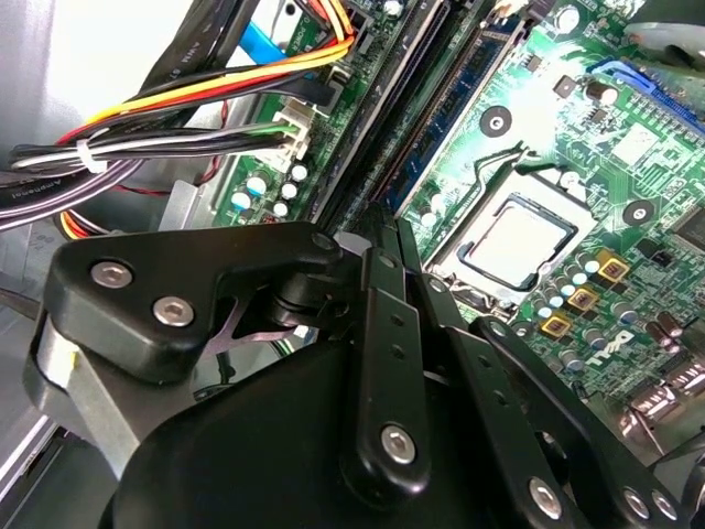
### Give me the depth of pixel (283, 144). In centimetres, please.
14.7 cm, roughly.

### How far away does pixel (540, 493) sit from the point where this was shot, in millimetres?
Its depth is about 68 mm.

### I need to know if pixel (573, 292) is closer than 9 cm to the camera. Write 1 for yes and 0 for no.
0

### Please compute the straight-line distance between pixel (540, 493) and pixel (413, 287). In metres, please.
About 0.070 m, straight-line.

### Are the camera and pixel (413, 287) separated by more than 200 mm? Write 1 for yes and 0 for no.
0

